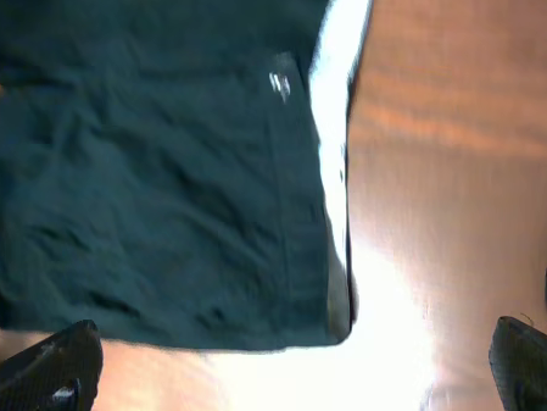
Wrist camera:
> Out of pixel (540, 326) and pixel (189, 111), which is closer in?
pixel (540, 326)
> Depth of pixel (430, 61) from the viewer, in m? A rough figure will do.
0.29
> Please estimate how far pixel (342, 309) lies from pixel (540, 326). In m, please. A rough figure will do.
0.15
> how far between pixel (247, 23) and pixel (107, 221)
In m, please. A rough figure will do.
0.25
> What's the camera's distance to pixel (247, 23), in m? A rough figure will do.
0.34
> Next: pixel (107, 221) or pixel (306, 264), which is closer to the camera?
pixel (306, 264)
> Does pixel (342, 309) sit beyond the 0.14 meters mark from the camera?
Yes
> How far does pixel (306, 264) sit from pixel (430, 61), in m? A rough figure will do.
0.19
